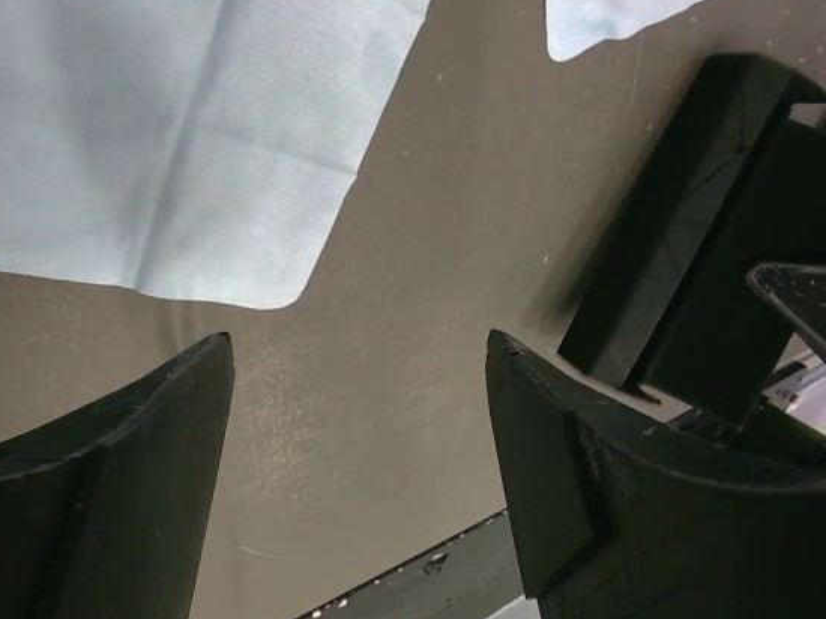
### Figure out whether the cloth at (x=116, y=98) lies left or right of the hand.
left

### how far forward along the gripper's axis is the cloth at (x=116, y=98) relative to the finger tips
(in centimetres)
5.1

